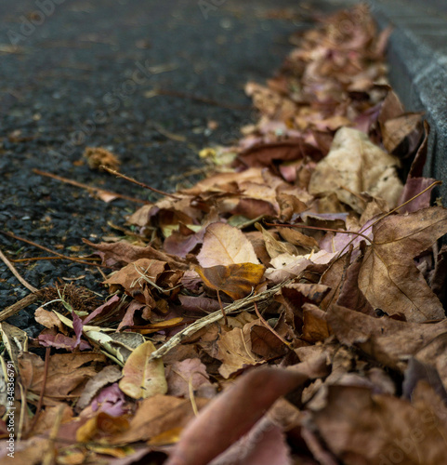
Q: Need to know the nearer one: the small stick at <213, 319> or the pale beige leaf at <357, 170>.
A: small stick
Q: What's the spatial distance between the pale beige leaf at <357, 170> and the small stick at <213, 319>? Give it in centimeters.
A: 26.3
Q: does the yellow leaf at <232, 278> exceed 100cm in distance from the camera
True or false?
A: False
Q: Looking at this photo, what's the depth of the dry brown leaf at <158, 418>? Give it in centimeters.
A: 49.9
